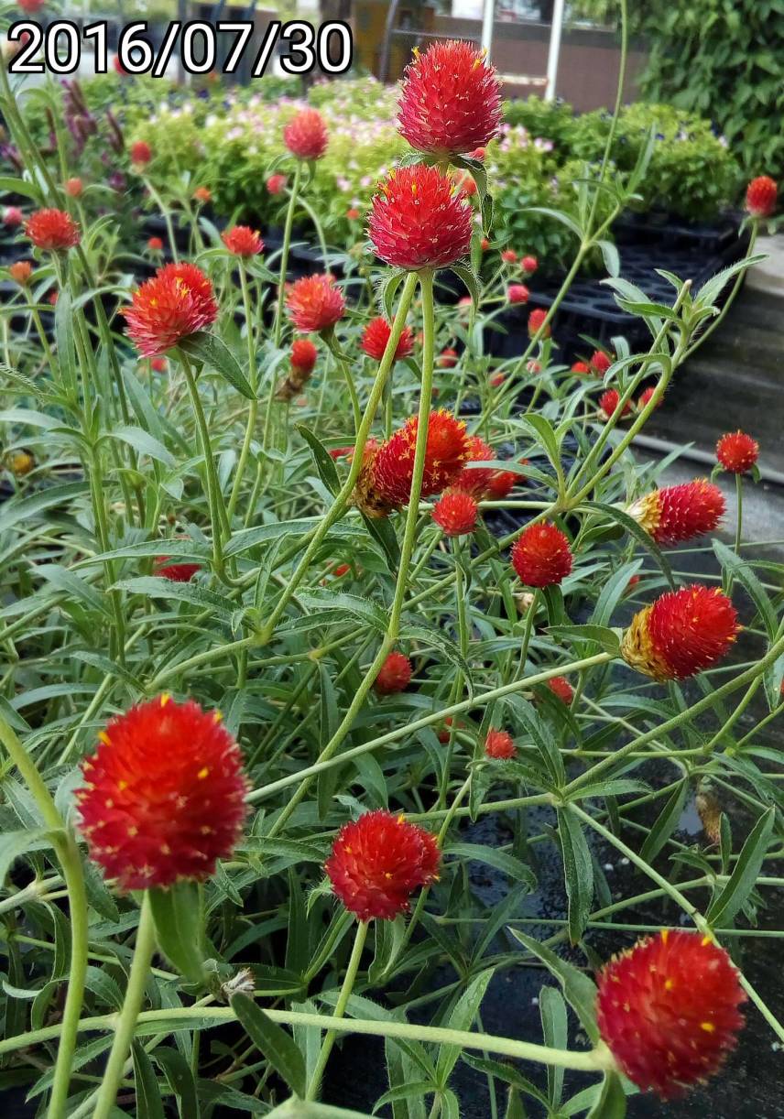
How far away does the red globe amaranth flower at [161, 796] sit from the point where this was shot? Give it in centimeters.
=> Approx. 23.1 centimeters.
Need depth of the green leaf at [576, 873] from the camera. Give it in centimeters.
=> Approx. 34.6 centimeters.
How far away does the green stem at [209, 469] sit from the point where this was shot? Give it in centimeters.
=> Approx. 35.2 centimeters.
